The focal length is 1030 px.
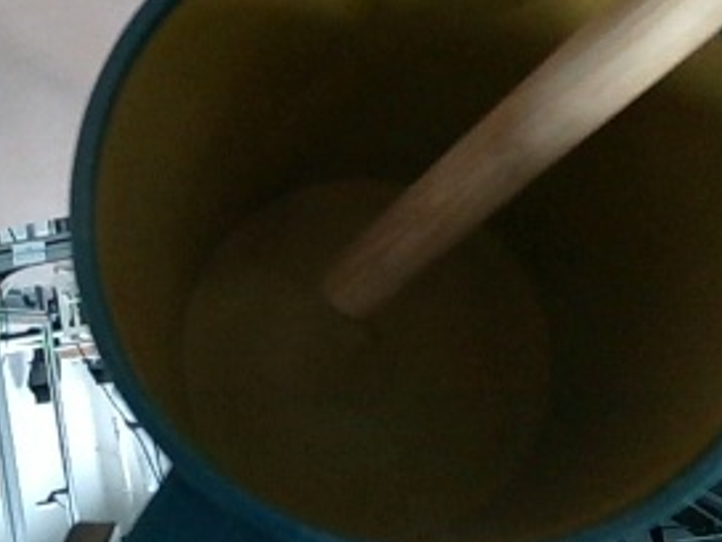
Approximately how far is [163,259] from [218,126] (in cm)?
2.2

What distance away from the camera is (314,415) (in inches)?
6.81

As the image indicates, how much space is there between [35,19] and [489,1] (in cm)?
70.4

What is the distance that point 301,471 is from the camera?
0.550ft

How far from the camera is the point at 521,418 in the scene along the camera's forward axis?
175 millimetres

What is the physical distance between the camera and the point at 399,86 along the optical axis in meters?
0.156

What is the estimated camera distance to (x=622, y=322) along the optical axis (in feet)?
0.505

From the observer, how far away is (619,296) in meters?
0.155

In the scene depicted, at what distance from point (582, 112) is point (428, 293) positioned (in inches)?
2.76

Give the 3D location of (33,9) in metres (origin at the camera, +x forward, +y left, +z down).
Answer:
(0.740, 0.245, -0.196)

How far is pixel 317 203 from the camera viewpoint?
0.598 ft

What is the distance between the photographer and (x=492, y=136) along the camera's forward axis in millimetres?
124

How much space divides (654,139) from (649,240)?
15mm

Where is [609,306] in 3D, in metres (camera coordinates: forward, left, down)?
(0.158, -0.036, 0.005)

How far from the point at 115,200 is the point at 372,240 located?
0.037m

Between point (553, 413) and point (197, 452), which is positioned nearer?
point (197, 452)

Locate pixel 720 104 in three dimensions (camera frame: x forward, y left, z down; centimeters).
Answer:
(12.7, -4.2, -2.0)

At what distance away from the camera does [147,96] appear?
123 millimetres
